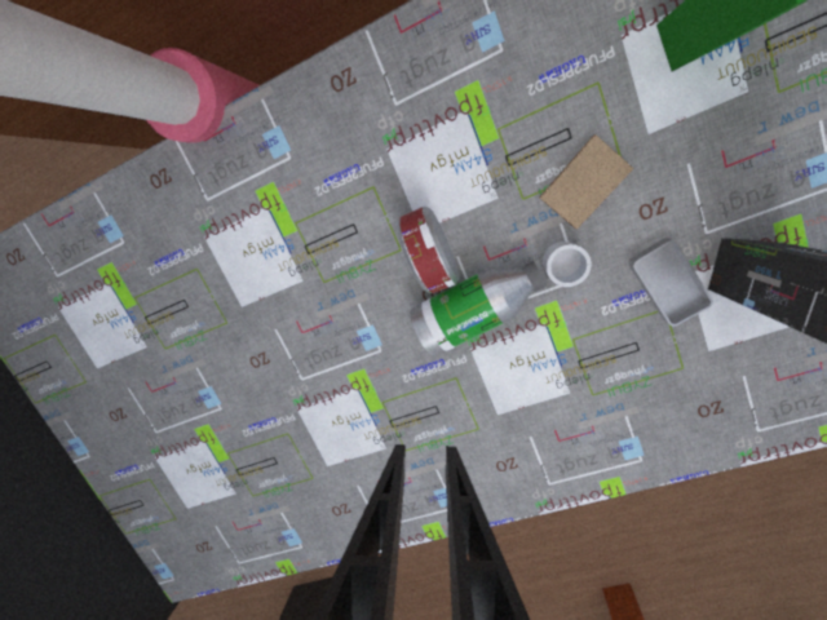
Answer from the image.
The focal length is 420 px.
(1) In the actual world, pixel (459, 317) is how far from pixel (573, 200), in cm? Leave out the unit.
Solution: 16.6
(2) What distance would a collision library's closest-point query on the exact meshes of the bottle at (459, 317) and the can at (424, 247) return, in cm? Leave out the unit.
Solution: 0.6
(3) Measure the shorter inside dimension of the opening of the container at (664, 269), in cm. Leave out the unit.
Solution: 4.3
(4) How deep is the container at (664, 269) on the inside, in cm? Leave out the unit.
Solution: 1.4
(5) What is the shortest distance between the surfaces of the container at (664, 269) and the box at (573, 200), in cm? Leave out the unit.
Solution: 6.7
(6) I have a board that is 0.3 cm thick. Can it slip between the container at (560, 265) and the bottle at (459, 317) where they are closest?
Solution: yes
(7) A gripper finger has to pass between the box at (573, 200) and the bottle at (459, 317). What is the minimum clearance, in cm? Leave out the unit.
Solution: 5.3
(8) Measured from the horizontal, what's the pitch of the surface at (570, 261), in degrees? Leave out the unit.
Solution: 0
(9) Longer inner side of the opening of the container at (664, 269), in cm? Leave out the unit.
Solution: 8.1
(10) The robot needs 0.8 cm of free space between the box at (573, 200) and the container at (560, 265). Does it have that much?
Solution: yes
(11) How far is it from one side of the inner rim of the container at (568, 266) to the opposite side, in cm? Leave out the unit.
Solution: 3.5
